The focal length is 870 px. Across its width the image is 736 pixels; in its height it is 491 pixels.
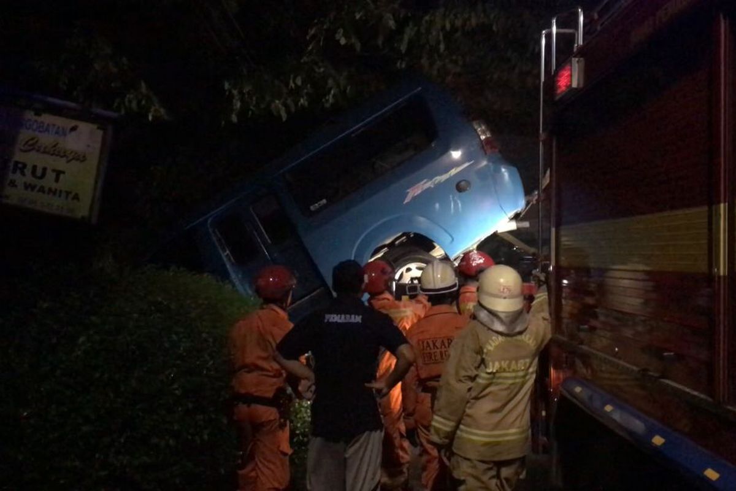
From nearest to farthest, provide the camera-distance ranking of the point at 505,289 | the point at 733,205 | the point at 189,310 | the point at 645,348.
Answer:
the point at 733,205, the point at 645,348, the point at 505,289, the point at 189,310

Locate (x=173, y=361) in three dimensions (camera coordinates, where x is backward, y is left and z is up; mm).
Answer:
(-5070, 1136, -680)

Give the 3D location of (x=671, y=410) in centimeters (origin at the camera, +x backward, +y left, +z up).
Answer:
(-333, -117, -64)

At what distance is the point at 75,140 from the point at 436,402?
3.23 meters

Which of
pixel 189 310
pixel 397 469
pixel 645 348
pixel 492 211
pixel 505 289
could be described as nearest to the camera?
pixel 645 348

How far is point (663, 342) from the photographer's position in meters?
3.44

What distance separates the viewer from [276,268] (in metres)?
6.02

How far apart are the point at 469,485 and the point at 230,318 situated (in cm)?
252

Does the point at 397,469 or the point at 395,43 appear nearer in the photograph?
the point at 397,469

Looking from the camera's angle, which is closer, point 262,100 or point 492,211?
point 262,100

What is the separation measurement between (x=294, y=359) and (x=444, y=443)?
40.9 inches

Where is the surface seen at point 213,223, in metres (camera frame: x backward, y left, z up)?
(-11.08, 1.98, 0.28)

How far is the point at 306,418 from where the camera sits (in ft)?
25.1

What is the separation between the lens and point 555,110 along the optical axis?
5.21 metres

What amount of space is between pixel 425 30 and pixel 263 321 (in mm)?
4986

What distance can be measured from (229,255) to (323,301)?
137 cm

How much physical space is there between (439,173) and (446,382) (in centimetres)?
663

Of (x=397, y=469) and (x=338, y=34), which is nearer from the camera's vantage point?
(x=397, y=469)

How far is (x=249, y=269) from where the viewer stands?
11219 mm

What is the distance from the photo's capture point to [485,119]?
12211 mm

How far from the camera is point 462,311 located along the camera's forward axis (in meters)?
6.65

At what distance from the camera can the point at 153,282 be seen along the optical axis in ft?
20.4

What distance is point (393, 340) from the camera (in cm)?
475
